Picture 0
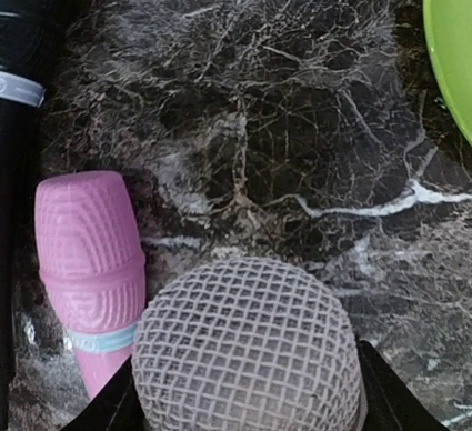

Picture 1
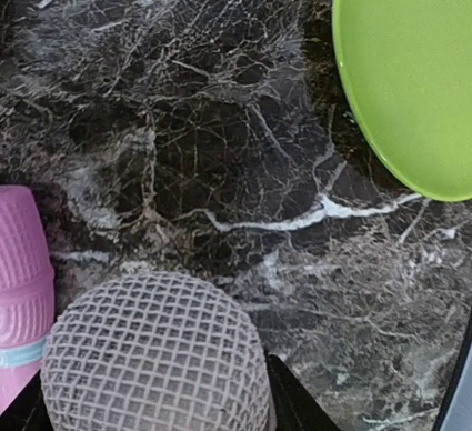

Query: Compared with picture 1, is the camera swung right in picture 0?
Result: No
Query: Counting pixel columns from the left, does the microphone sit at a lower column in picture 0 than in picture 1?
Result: No
